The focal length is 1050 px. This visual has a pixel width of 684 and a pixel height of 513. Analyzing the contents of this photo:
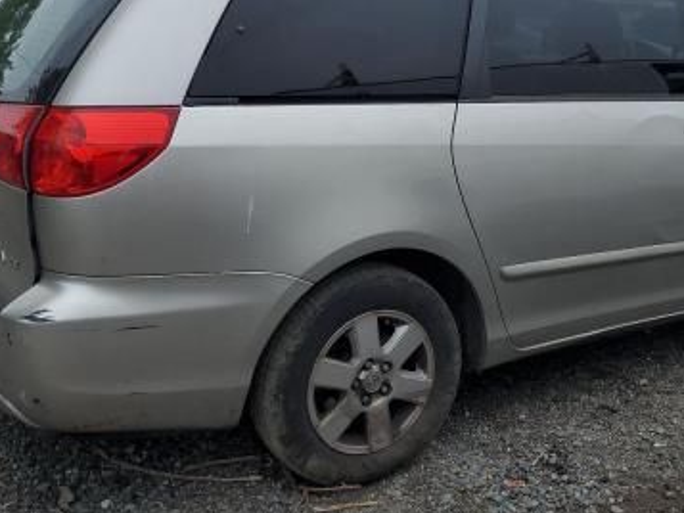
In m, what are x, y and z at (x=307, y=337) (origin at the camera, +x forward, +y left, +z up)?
(3.06, 0.10, -0.23)

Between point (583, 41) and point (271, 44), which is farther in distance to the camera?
point (583, 41)

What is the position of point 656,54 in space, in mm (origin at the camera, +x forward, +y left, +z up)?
(3770, -1160, 745)

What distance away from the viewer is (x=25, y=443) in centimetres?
359

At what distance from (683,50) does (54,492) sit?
2.67 metres

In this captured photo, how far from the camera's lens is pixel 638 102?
3.66 meters

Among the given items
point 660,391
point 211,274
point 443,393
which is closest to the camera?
point 211,274

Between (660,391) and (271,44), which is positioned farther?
(660,391)

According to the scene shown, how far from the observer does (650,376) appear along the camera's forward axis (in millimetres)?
4228

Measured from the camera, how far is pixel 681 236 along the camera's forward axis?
3.85 metres

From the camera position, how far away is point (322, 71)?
3.04m

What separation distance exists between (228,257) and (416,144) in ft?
2.22

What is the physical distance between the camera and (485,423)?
3.80 metres

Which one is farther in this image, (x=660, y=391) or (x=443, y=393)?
(x=660, y=391)

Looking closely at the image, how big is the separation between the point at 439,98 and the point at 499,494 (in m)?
1.26

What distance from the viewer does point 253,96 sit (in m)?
2.92

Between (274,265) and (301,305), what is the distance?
0.18 m

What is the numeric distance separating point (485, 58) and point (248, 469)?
1526 mm

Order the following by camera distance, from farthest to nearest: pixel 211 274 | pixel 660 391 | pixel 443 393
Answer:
pixel 660 391
pixel 443 393
pixel 211 274

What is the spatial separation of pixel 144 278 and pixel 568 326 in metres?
1.60

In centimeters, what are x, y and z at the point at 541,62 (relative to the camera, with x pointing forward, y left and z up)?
(347, -67, 65)

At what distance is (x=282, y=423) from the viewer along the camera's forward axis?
3.12 m

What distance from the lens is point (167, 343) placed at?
289cm
